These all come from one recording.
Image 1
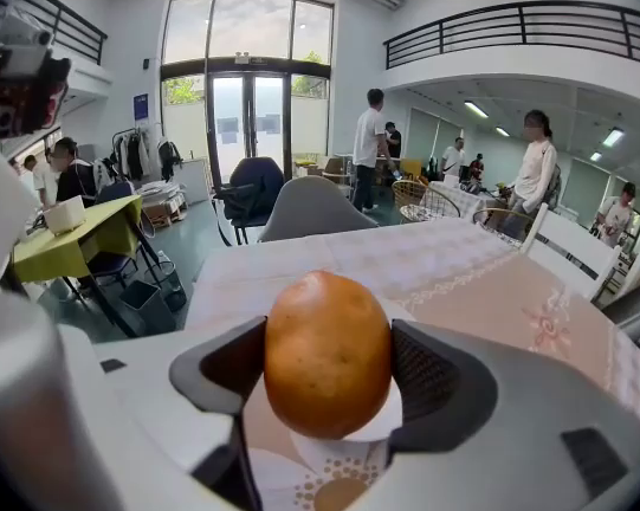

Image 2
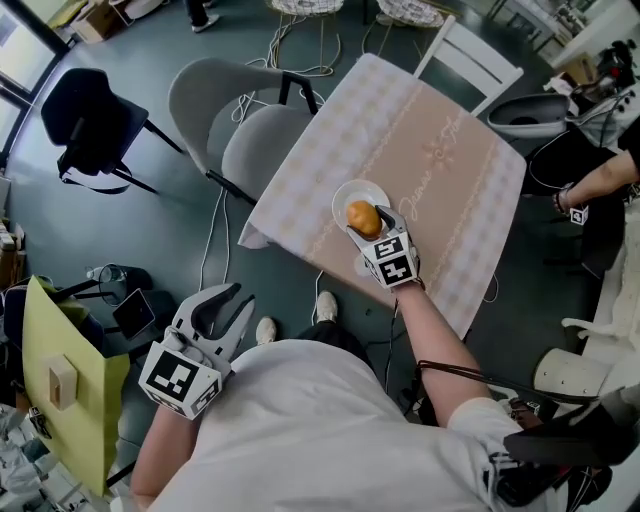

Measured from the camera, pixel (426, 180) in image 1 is four hundred fifty-five centimetres away.
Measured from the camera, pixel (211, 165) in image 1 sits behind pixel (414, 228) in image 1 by two hundred seventy-one centimetres.
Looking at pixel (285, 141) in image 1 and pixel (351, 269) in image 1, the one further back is pixel (285, 141) in image 1.
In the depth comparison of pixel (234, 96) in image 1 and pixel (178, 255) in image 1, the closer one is pixel (178, 255) in image 1.
